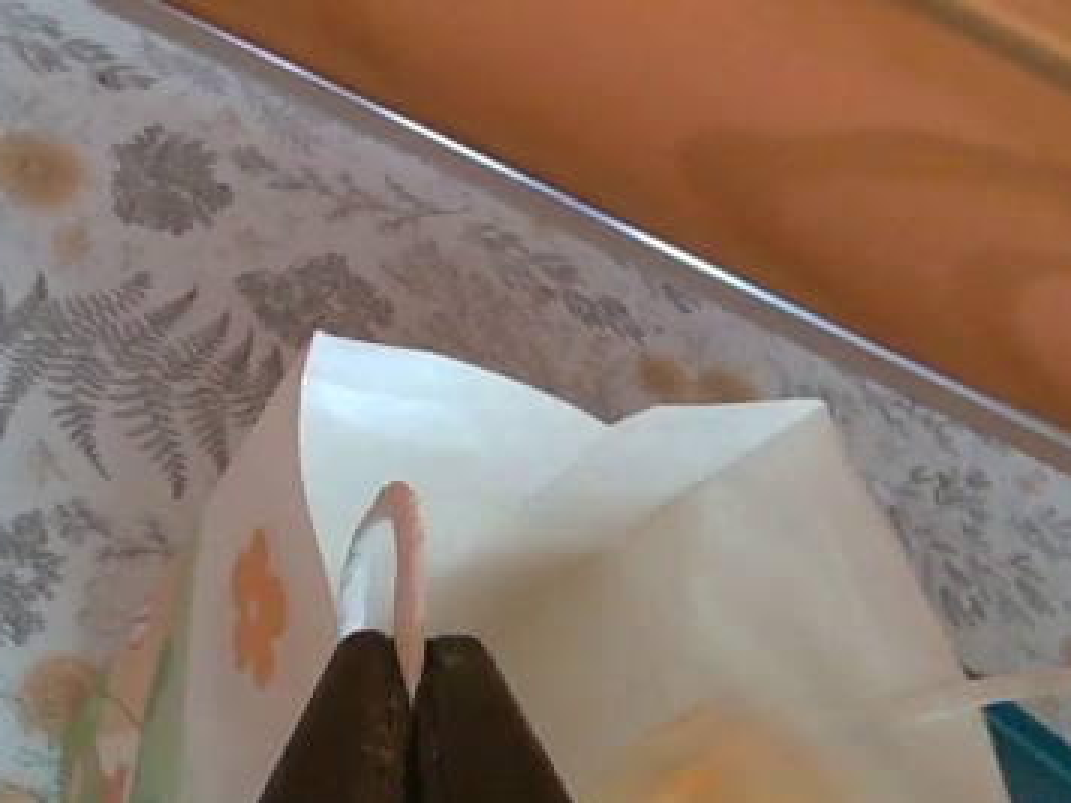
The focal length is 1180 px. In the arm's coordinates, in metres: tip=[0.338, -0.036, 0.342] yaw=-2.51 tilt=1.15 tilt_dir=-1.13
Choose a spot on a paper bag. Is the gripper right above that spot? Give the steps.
Paper bag: pixel (588, 545)
Going straight down, the gripper lands: below the picture
Error right in the picture ≈ 0.092 m
Error up in the picture ≈ 0.078 m
Picture right, in the arm's axes = (cos(yaw), sin(yaw)) = (cos(-2.51), sin(-2.51)) = (-0.807, -0.590)
Picture up, in the arm's axes = (-sin(yaw), cos(yaw)) = (0.590, -0.807)
Move = error right × picture right + error up × picture up = 0.092 × (-0.807, -0.590) + 0.078 × (0.590, -0.807) = (-0.028, -0.117) m
Target = tip + move = (0.338, -0.036) + (-0.028, -0.117) = (0.310, -0.153) m
Length of the move = √((-0.028)² + (-0.117)²) = 0.120 m
Lined up (within 0.02 m)? 0.120 ≥ 0.02, so no
